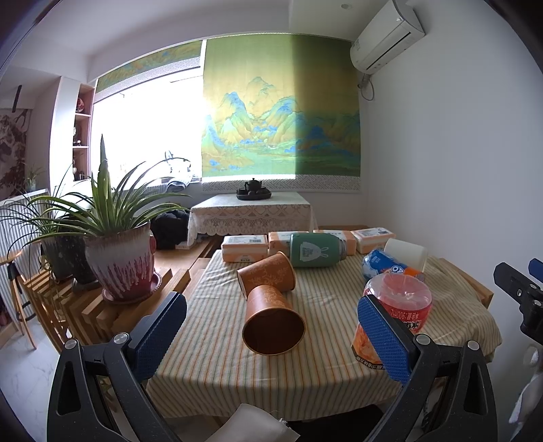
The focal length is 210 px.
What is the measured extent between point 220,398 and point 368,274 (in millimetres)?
329

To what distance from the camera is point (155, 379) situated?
17.9 centimetres

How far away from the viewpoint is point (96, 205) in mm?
256

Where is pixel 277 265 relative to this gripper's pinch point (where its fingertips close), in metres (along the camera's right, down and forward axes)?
(0.008, 0.021, 0.216)

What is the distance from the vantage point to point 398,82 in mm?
1040

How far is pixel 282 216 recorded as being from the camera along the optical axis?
46.90 inches

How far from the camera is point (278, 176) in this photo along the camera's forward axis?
1824 millimetres

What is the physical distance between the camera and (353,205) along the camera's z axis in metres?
1.911

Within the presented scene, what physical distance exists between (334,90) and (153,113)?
2.245 m

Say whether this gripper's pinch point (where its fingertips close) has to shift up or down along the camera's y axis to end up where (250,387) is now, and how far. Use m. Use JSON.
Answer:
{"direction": "down", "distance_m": 0.135}

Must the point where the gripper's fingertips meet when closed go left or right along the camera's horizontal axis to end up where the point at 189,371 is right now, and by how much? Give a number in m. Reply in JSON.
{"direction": "left", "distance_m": 0.098}

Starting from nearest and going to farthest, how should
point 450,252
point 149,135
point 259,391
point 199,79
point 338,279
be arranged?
point 259,391 → point 338,279 → point 450,252 → point 199,79 → point 149,135

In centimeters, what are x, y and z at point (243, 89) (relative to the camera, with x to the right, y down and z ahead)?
(-26.7, -128.8, 156.8)

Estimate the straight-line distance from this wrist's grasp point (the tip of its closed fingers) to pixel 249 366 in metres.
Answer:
0.153

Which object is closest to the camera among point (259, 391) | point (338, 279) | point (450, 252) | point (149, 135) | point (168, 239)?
point (259, 391)

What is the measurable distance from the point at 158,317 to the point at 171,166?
281.0cm

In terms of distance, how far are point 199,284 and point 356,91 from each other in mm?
2085

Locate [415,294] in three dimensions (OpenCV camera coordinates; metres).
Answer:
(0.157, 0.068, 0.183)

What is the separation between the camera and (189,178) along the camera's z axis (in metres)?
1.860

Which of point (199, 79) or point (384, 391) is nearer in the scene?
point (384, 391)

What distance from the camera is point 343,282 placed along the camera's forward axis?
1.306 feet

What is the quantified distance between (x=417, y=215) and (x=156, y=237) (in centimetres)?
182.9

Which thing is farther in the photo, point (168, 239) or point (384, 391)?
point (168, 239)

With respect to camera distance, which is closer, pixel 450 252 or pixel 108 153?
pixel 450 252

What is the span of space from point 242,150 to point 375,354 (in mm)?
1826

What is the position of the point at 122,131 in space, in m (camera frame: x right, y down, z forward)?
(-2.139, -1.427, 2.149)

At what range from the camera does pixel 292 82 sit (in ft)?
5.076
